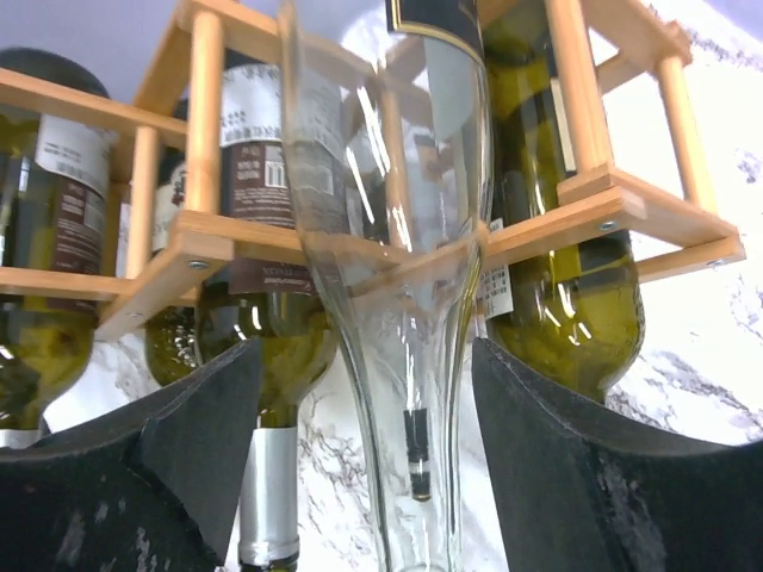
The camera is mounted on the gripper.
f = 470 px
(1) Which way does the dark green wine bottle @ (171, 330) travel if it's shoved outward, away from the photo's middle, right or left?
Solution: left
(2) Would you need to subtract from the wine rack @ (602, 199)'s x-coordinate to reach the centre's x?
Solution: yes
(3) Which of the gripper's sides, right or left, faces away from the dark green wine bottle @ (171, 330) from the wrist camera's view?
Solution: right
